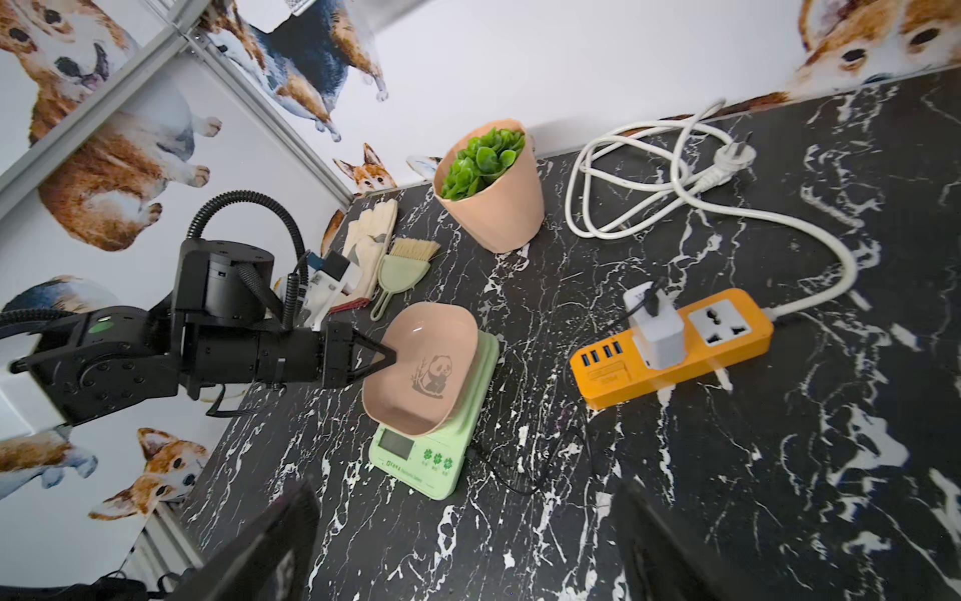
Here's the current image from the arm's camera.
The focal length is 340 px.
### What is the distance that the fingertips are from the white charger block at (x=658, y=332)? I need it in metres.
0.224 m

### Sideways adjustment for the orange plastic power strip? I need it in metres.
0.136 m right

### Robot self-check: advance 0.1 m in gripper direction; still short of the orange plastic power strip? True or false?
True

